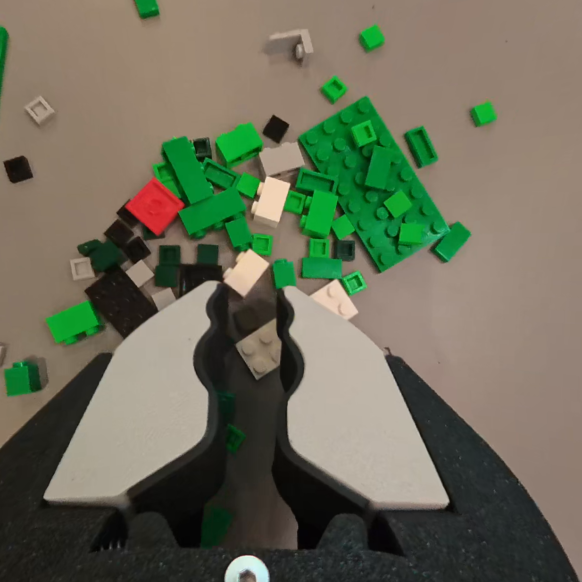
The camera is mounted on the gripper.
camera to point (x=305, y=317) distance pls
(in centimetres) Just the number. -> 10.8
camera to point (x=552, y=96) distance pls
(in centimetres) Just the number. -> 18.7
camera to point (x=168, y=229) distance pls
(in centimetres) Just the number. -> 14.6
camera to point (x=494, y=272) distance pls
(in centimetres) Just the number. -> 17.0
